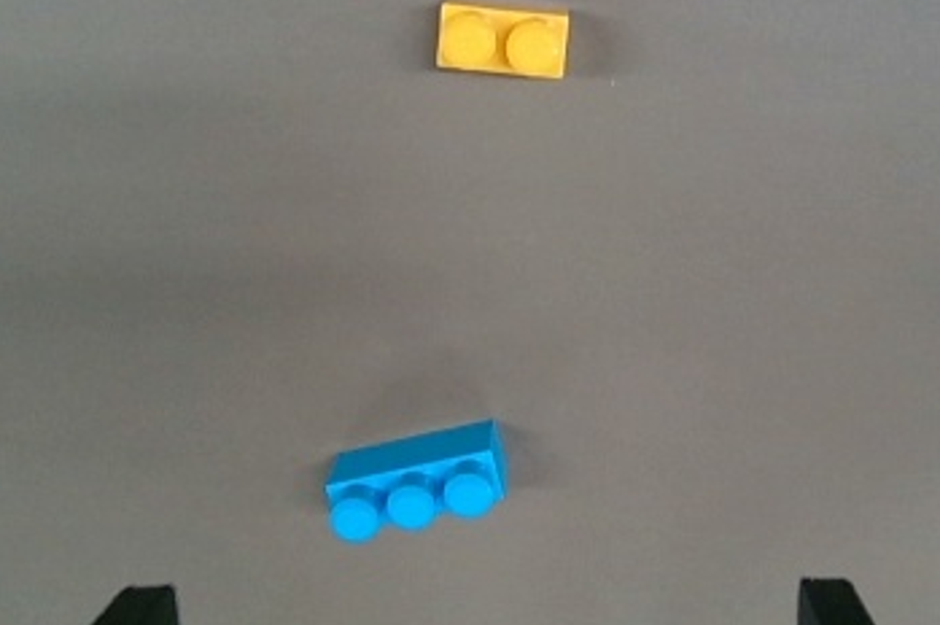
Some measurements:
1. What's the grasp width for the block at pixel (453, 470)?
0.050 m.
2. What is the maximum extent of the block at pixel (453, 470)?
0.098 m.
